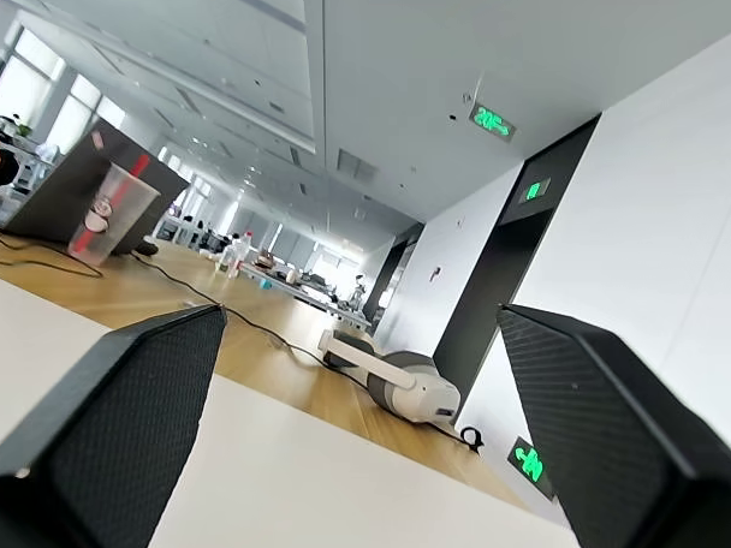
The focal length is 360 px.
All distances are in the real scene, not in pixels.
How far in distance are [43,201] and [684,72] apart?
2439 millimetres

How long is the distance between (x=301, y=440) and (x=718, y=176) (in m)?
1.696

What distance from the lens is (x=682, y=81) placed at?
67.08 inches

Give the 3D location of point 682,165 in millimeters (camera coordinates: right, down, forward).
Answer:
(1265, -433, 1470)

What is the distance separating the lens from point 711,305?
1.092 metres

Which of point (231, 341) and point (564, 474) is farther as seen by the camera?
point (231, 341)

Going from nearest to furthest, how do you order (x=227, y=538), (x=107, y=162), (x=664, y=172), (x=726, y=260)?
(x=227, y=538), (x=107, y=162), (x=726, y=260), (x=664, y=172)

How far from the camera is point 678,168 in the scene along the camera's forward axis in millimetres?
1483

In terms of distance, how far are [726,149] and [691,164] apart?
0.398 feet

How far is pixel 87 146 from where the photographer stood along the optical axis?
58.7 cm

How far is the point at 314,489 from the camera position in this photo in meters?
0.279

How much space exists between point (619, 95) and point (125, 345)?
272.5 cm

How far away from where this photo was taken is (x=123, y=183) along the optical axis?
25.42 inches

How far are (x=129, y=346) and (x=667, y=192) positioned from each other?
75.21 inches

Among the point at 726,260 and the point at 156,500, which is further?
the point at 726,260

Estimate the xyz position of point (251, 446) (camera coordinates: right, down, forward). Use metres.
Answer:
(-0.095, 0.144, 0.298)

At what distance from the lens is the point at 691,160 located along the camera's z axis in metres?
1.440

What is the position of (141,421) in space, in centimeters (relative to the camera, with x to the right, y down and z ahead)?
(-4.1, 2.7, 6.6)

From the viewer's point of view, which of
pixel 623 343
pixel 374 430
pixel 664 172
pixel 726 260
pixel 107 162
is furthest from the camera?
pixel 664 172

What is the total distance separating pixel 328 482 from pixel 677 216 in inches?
65.04

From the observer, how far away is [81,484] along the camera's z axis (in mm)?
51

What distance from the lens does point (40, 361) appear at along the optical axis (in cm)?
27.6

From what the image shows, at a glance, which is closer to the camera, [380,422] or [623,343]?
[623,343]
